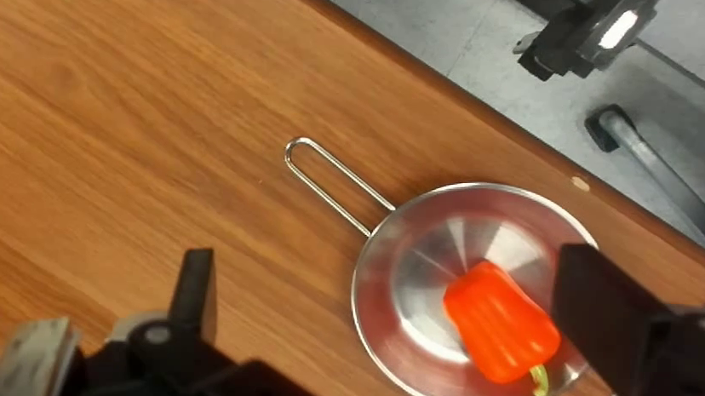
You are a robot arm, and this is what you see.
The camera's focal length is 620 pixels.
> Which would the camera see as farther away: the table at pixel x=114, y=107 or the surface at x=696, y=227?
surface at x=696, y=227
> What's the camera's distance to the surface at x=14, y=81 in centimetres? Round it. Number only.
39
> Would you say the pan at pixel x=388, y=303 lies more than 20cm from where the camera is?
yes
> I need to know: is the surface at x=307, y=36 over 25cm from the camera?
yes
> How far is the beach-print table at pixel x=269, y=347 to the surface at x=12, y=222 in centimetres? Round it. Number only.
not found
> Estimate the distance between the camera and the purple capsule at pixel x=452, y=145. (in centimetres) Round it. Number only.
not in frame
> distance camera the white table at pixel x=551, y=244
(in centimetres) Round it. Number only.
white table not found
